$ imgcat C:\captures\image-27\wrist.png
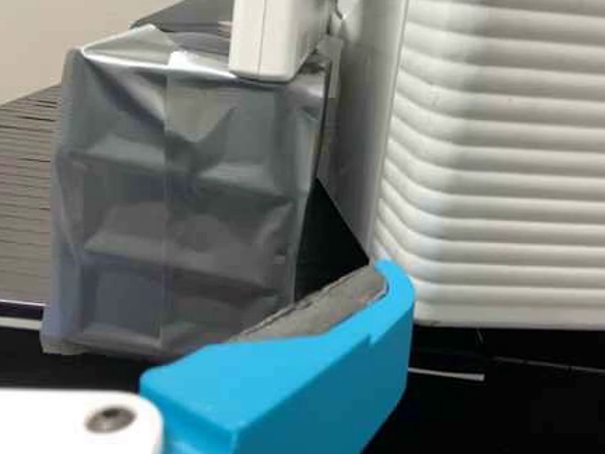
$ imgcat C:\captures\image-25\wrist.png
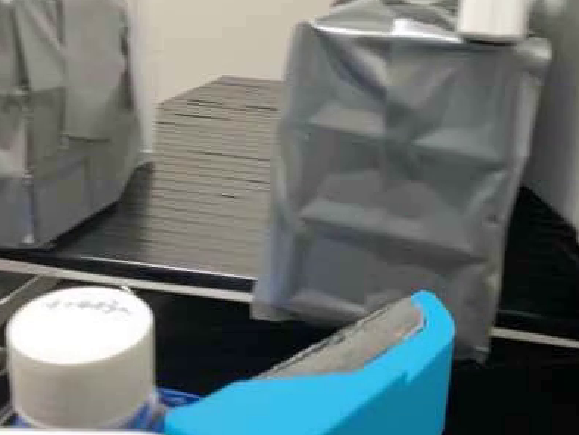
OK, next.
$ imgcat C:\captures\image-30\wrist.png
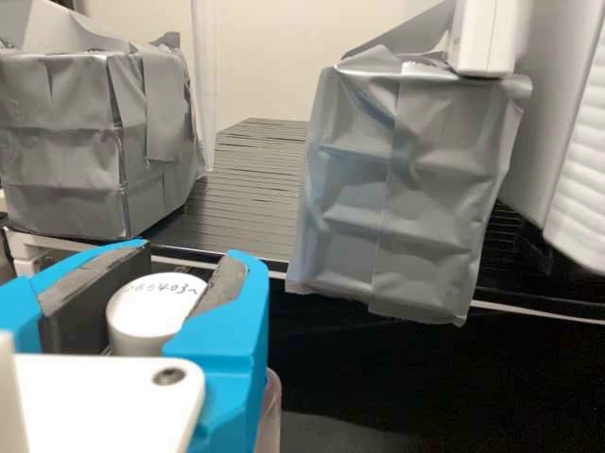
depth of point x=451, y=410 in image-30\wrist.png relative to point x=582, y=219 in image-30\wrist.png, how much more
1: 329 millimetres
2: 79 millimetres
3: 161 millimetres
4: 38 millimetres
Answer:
3
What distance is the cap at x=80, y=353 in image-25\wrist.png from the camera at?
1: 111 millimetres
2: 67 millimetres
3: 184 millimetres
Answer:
3
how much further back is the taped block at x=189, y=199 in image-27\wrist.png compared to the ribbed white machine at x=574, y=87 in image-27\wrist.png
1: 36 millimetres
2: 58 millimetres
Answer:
1
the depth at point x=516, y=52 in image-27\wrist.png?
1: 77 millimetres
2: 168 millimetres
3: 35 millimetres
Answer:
2
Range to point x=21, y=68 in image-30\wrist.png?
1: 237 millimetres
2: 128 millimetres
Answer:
1
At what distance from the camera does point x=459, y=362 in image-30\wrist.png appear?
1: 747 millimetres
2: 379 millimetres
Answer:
2
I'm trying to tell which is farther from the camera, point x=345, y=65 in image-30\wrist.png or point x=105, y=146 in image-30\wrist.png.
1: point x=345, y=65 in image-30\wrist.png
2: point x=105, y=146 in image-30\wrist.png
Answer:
2
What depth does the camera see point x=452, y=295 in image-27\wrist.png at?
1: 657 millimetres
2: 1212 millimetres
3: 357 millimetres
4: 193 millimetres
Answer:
4
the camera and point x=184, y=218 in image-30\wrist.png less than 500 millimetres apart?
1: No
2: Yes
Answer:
2
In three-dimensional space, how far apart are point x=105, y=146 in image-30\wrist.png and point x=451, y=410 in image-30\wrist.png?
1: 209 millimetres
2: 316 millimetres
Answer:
2
